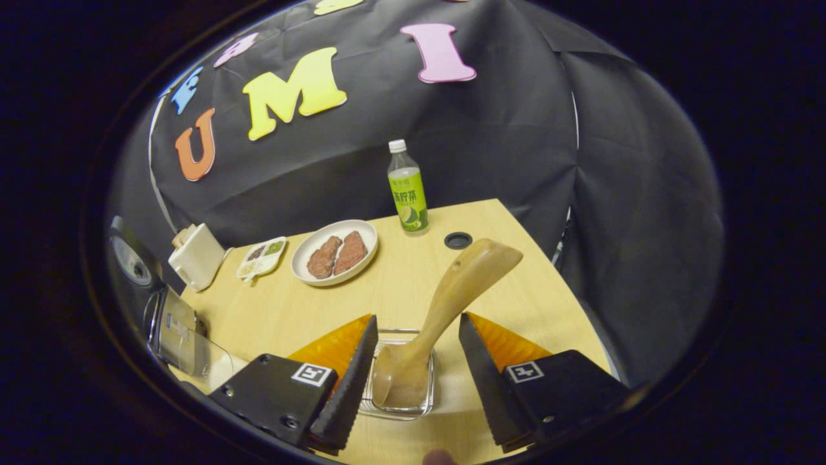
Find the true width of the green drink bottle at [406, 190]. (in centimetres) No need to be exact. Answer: 6 centimetres
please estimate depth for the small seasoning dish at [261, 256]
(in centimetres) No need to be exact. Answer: 46 centimetres
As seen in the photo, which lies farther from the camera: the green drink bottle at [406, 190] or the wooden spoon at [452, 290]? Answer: The green drink bottle
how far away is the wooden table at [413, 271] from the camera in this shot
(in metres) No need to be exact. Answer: 0.35 metres
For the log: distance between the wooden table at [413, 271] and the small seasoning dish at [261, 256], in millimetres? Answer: 439 millimetres
